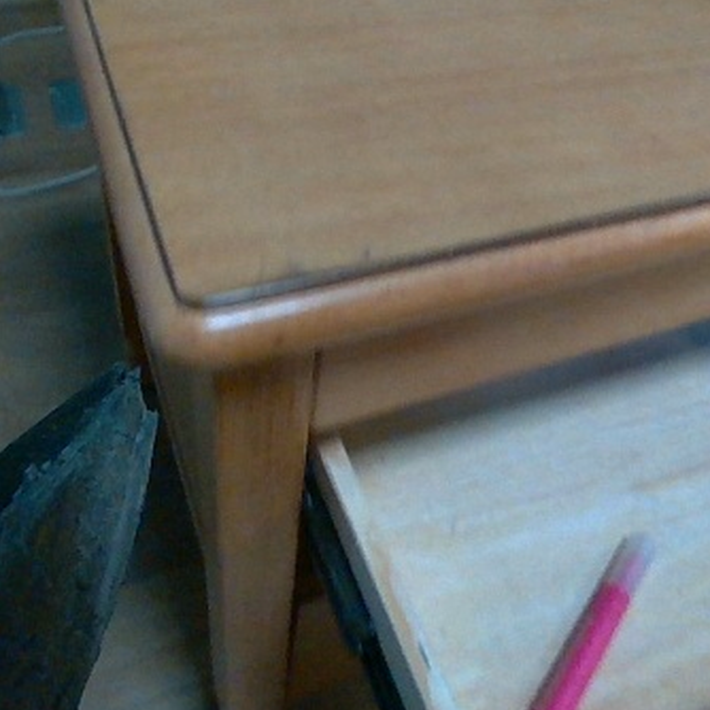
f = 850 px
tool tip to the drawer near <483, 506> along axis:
23.6 cm
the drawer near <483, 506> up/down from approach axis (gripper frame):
Down by 27.7 cm
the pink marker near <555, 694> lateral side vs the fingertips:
Right
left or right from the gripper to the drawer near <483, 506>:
Right
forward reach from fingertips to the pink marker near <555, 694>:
14.1 cm
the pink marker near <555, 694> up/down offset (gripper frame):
Down by 28.9 cm
